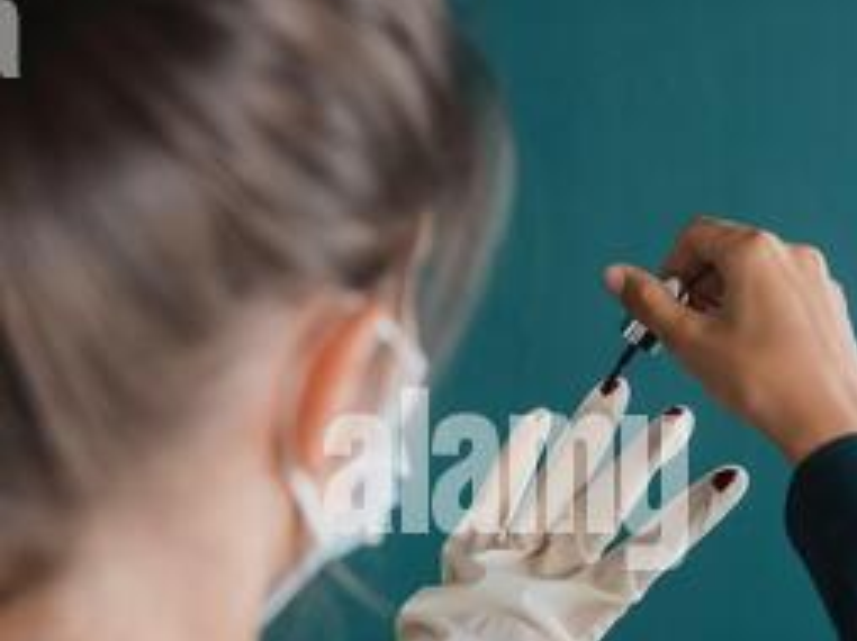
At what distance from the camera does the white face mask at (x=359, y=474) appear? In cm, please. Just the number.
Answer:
90.8
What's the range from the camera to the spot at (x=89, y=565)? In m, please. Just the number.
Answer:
0.820
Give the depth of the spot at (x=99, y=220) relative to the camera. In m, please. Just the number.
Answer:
0.771
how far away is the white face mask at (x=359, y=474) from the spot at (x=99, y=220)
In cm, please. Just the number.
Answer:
17.3
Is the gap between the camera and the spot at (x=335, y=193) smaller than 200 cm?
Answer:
yes
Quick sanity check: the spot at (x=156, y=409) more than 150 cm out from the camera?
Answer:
no
